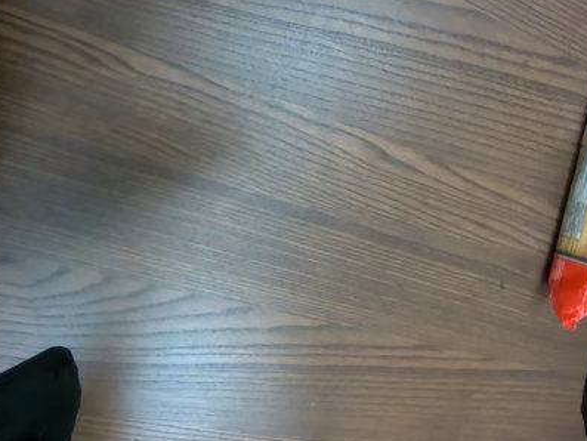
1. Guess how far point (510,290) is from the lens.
45.0 centimeters
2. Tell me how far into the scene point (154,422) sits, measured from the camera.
41.4 centimeters
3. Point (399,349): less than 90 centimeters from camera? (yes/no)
yes
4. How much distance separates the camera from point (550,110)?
40.1 centimeters
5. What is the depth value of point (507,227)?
42.8 centimeters
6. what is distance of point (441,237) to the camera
41.6 centimeters
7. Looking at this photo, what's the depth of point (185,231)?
36.9 centimeters
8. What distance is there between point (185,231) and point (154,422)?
17.0 centimeters
